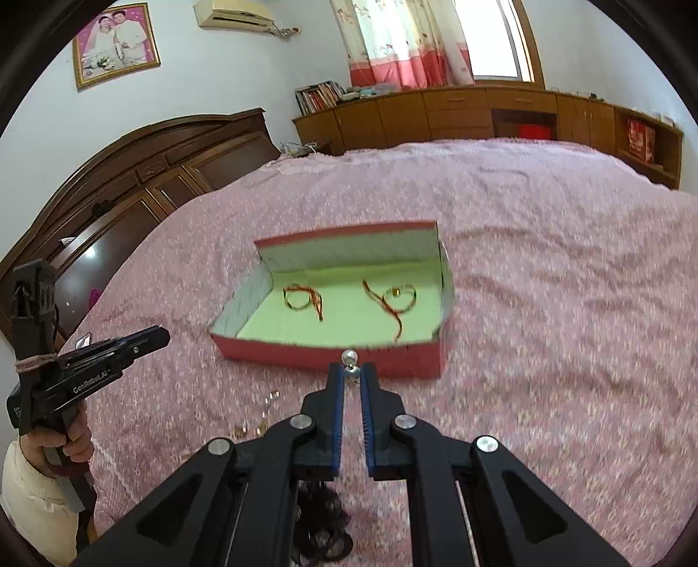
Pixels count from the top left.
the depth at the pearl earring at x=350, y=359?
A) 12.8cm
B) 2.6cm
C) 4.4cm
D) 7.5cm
A
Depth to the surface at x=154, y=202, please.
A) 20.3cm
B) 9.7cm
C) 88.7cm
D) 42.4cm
C
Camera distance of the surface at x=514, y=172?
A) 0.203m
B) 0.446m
B
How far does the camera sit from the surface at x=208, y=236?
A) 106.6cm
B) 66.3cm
B
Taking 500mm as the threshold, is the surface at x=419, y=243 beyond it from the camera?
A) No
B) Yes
A
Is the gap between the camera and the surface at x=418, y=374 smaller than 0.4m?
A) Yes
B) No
A
